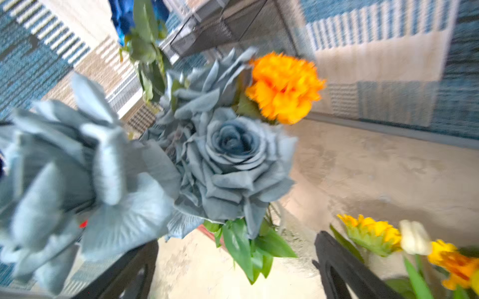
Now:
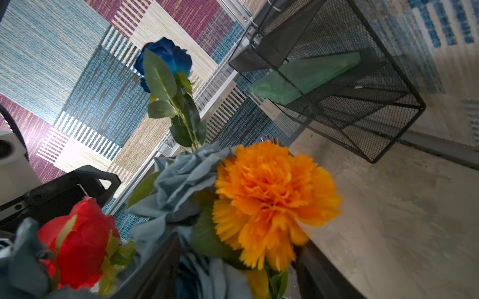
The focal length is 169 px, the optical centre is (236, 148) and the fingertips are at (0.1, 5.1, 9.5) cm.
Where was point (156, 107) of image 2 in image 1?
[137, 46]
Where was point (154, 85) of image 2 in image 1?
[140, 23]
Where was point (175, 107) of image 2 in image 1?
[157, 51]
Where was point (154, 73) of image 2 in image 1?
[142, 11]
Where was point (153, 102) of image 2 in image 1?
[135, 40]
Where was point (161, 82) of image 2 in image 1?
[147, 21]
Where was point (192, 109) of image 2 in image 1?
[166, 63]
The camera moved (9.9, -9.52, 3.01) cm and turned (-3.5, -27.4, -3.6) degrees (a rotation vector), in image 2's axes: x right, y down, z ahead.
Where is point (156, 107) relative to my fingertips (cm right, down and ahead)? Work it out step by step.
In image 1: (137, 46)
Lens distortion: small
Corrected for the turn = (137, 46) rotated by (3.5, 27.4, 3.6) degrees = (231, 43)
Disparity in x = 231 - 156 = 75 px
Pixels from centre = 231 - 236 = -5 px
Depth = (focal length * move right - pixels from centre * move ahead) / disparity = (169 * 9.9 - (-5) * 3.01) / 75 = (1673.1 - (-15.05)) / 75 = 1688.15 / 75 = 22.5 cm
Right of the camera ≈ -10.6 cm
Down from the camera ≈ -5.1 cm
Offset = (right, down, depth) - fingertips = (-10.6, -5.1, 22.5) - (0.1, 5.1, 9.5) = (-10.7, -10.2, 13.0) cm
Between the fingers? no
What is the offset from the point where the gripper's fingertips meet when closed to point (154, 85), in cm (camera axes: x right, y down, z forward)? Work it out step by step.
In image 1: (140, 23)
Lens distortion: small
Corrected for the turn = (140, 23) rotated by (3.5, 27.4, 3.6) degrees = (235, 21)
Disparity in x = 235 - 154 = 81 px
Pixels from centre = 235 - 236 = -1 px
Depth = (focal length * move right - pixels from centre * move ahead) / disparity = (169 * 9.9 - (-1) * 3.01) / 81 = (1673.1 - (-3.01)) / 81 = 1676.11 / 81 = 20.7 cm
Right of the camera ≈ -10.0 cm
Down from the camera ≈ -7.1 cm
Offset = (right, down, depth) - fingertips = (-10.0, -7.1, 20.7) - (0.1, 5.1, 9.5) = (-10.1, -12.2, 11.2) cm
Between the fingers? no
